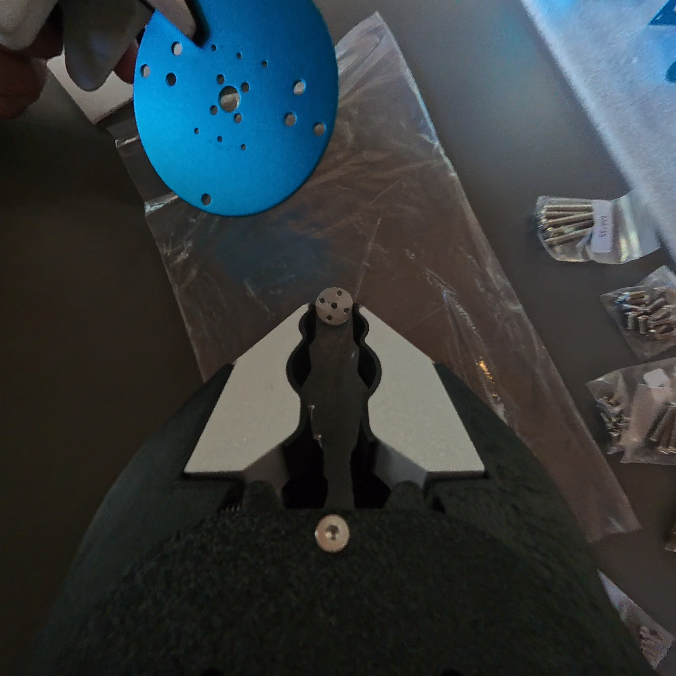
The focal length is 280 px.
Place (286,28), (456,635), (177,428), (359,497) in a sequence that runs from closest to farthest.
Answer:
(456,635) < (177,428) < (286,28) < (359,497)

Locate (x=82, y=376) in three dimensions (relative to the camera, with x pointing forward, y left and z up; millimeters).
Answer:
(153, 137, -21)

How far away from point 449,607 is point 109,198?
9.15 inches

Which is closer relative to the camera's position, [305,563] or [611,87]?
[305,563]

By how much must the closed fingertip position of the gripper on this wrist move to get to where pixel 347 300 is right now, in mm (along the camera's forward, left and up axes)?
(3, -6, 5)

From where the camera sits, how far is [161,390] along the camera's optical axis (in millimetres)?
151

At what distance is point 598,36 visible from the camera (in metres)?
0.180

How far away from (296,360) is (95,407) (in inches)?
5.03

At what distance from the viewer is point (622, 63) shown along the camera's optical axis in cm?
17.7

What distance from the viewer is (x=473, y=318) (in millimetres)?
156

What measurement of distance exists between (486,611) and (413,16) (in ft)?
0.960

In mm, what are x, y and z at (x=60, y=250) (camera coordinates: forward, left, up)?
(163, 160, 50)

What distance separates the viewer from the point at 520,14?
0.613ft

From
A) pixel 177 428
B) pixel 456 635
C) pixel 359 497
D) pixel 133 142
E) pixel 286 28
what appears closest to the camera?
pixel 456 635

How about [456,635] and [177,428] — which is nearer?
[456,635]

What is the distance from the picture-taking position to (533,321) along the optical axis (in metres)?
0.156

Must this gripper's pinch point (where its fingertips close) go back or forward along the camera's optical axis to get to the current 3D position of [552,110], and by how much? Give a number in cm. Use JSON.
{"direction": "forward", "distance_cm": 2.4}

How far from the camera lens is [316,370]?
15.3cm

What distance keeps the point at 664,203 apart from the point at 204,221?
0.872ft

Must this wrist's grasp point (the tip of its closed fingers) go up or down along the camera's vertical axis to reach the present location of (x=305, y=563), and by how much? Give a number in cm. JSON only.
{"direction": "down", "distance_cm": 5.2}

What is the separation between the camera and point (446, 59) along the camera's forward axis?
0.182 m

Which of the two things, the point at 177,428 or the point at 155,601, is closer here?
the point at 155,601

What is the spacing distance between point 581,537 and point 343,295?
0.414 ft

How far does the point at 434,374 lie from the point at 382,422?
0.027 meters

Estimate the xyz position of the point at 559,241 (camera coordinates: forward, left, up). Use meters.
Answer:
(0.160, -0.125, 0.054)

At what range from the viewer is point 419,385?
0.283 feet

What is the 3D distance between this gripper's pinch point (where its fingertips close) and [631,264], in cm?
16.9
